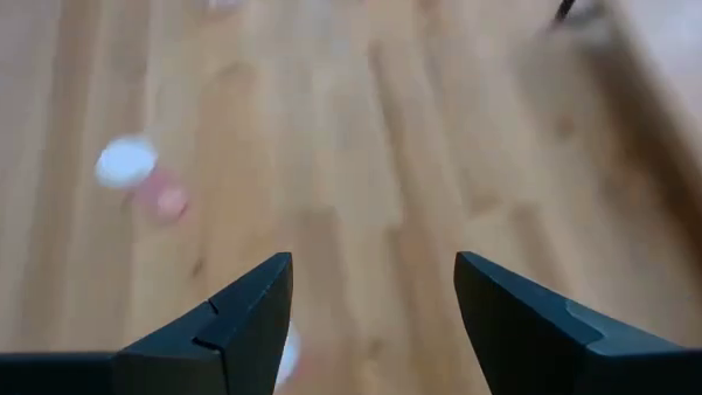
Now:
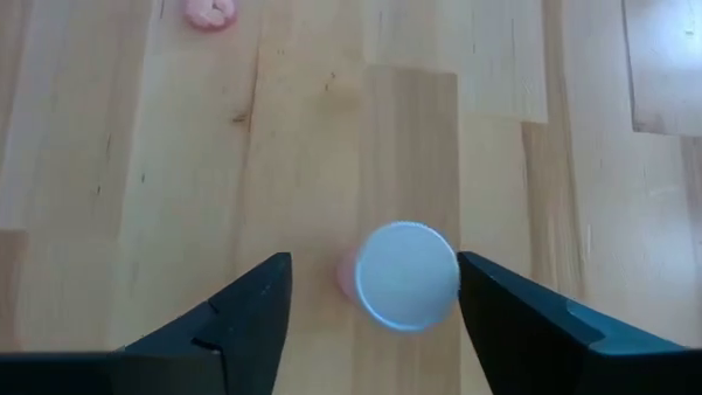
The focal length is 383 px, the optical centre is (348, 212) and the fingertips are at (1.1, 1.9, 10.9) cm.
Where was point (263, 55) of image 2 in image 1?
[207, 225]
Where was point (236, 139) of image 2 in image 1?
[197, 282]
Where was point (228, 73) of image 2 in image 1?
[187, 241]
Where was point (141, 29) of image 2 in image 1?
[131, 228]
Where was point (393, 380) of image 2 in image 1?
out of view
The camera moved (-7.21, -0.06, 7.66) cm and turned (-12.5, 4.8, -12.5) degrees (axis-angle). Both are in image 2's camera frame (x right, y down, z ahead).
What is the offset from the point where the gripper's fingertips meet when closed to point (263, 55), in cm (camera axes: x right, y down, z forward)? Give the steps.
In image 1: (207, 225)
Lens distortion: small
Corrected for the turn = (207, 225) rotated by (12.5, -4.8, 12.5) degrees = (175, 103)
Disparity in x = 175 − 263 = -88 px
Pixels from centre = 175 − 348 = -173 px
Depth = (focal length × move right − pixels from centre × move ahead) ÷ disparity = (383 × (-7.21) − (-173) × 7.66) ÷ (-88) = (-2761.43 − (-1325.18)) ÷ (-88) = -1436.25 ÷ (-88) = 16.3 cm
Right of the camera = (x − centre x) × depth ÷ focal length = (263 − 348) × 16.3 ÷ 383 = -3.6 cm
Down from the camera = (y − centre y) × depth ÷ focal length = (55 − 212) × 16.3 ÷ 383 = -6.7 cm
Offset = (right, down, depth) − fingertips = (-3.6, -6.7, 16.3) − (1.1, 1.9, 10.9) = (-4.7, -8.6, 5.4) cm
Between the fingers? no
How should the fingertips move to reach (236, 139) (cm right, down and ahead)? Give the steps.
In image 1: (197, 282)
Lens distortion: small
Corrected for the turn = (197, 282) rotated by (12.5, -4.8, 12.5) degrees = (157, 160)
Disparity in x = 157 − 236 = -79 px
Pixels from centre = 157 − 348 = -191 px
Depth = (focal length × move right − pixels from centre × move ahead) ÷ disparity = (383 × (-7.21) − (-191) × 7.66) ÷ (-79) = (-2761.43 − (-1463.06)) ÷ (-79) = -1298.37 ÷ (-79) = 16.4 cm
Right of the camera = (x − centre x) × depth ÷ focal length = (236 − 348) × 16.4 ÷ 383 = -4.8 cm
Down from the camera = (y − centre y) × depth ÷ focal length = (139 − 212) × 16.4 ÷ 383 = -3.1 cm
Offset = (right, down, depth) − fingertips = (-4.8, -3.1, 16.4) − (1.1, 1.9, 10.9) = (-5.9, -5.0, 5.5) cm
Between the fingers? no
